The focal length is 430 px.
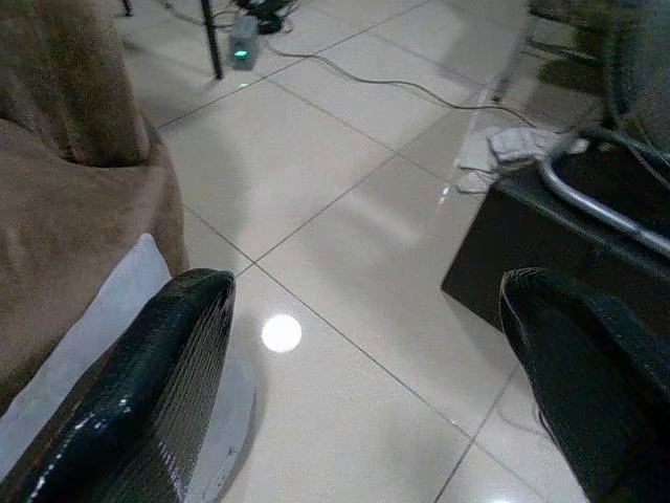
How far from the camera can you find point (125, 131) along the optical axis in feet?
1.82

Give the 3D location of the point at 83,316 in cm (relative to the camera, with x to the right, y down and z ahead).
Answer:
(-25.1, 6.7, 43.0)

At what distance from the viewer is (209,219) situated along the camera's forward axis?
1011 millimetres

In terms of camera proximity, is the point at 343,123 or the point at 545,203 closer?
the point at 545,203

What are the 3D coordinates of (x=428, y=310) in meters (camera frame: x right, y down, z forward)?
(0.197, 0.127, 0.887)

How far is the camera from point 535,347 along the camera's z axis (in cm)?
8.8

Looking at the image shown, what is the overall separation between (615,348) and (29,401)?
0.46 meters

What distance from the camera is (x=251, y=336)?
0.83m

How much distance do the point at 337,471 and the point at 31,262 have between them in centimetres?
53.2

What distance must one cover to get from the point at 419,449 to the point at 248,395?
0.30m

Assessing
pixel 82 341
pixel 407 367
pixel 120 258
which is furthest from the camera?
pixel 407 367

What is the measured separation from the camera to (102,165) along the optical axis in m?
0.58

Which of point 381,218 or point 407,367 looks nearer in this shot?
point 407,367

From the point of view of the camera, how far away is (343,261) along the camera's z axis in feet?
3.13

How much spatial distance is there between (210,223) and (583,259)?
76.0cm

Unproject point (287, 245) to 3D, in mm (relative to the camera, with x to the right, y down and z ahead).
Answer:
(-105, -8, 973)

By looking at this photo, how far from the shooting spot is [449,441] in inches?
28.79

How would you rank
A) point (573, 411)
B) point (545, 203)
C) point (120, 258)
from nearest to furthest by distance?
point (573, 411) → point (120, 258) → point (545, 203)

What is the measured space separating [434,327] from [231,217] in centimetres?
52.7

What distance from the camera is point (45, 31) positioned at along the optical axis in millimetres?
464

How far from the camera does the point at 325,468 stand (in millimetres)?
696

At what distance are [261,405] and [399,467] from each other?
0.837ft

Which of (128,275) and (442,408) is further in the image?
(442,408)
